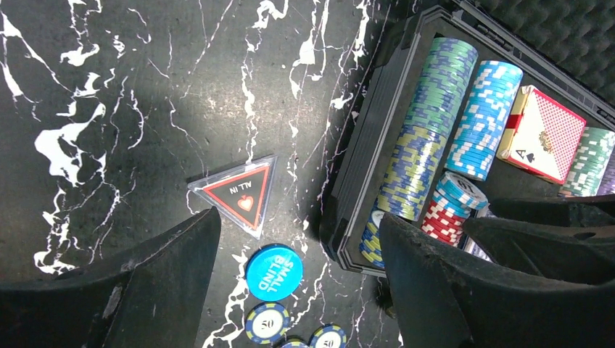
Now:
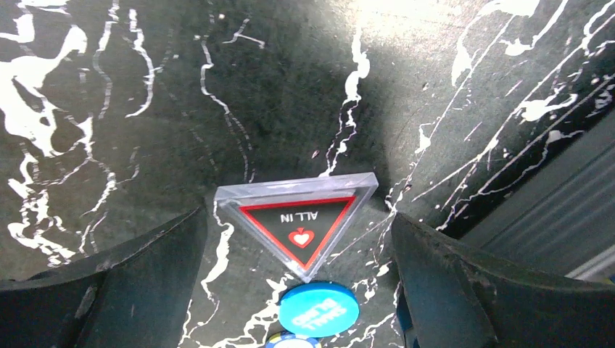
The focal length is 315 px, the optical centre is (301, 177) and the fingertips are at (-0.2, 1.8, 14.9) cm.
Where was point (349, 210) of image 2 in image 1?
[268, 176]
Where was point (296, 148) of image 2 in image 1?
[229, 148]
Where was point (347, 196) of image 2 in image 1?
[265, 166]
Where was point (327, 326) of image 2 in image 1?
[284, 284]
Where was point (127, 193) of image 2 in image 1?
[127, 204]
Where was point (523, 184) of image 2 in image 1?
[354, 144]
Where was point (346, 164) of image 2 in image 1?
[258, 152]
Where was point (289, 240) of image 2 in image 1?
[238, 206]
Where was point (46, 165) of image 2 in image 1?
[71, 194]
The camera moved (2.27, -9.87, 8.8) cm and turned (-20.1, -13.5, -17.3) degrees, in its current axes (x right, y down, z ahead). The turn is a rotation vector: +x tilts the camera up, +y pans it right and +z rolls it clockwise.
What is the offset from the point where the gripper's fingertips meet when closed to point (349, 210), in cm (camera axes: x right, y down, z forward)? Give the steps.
In image 1: (268, 176)
Lens distortion: small
Without the rotation = (268, 176) rotated by (20.1, 13.5, 17.3) degrees = (362, 63)
Disparity in y = 63 - 210 = -147 px
Pixels from centre = 63 - 177 = -114 px
Depth = (focal length * move down - pixels from centre * move ahead) / disparity = (315 * (-9.87) - (-114) * 8.8) / (-147) = (-3109.05 - (-1003.2)) / (-147) = -2105.85 / (-147) = 14.3 cm
Right of the camera = (x - centre x) * depth / focal length = (349 - 301) * 14.3 / 315 = 2.2 cm
Down from the camera = (y - centre y) * depth / focal length = (210 - 177) * 14.3 / 315 = 1.5 cm
From the fingertips = (right, down, depth) - fingertips = (2.2, 1.5, 14.3) - (-0.2, 1.8, 14.9) = (2.4, -0.3, -0.6) cm
Between the fingers? maybe
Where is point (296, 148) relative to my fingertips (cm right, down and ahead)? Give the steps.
In image 1: (229, 148)
Lens distortion: small
Without the rotation = (229, 148) rotated by (20.1, 13.5, 17.3) degrees = (331, 20)
Disparity in y = 20 - 148 = -128 px
Pixels from centre = 20 - 177 = -157 px
Depth = (focal length * move down - pixels from centre * move ahead) / disparity = (315 * (-9.87) - (-157) * 8.8) / (-128) = (-3109.05 - (-1381.6)) / (-128) = -1727.45 / (-128) = 13.5 cm
Right of the camera = (x - centre x) * depth / focal length = (296 - 301) * 13.5 / 315 = -0.2 cm
Down from the camera = (y - centre y) * depth / focal length = (148 - 177) * 13.5 / 315 = -1.2 cm
From the fingertips = (right, down, depth) - fingertips = (-0.2, -1.2, 13.5) - (-0.2, 1.8, 14.9) = (0.0, -3.0, -1.4) cm
Between the fingers? no
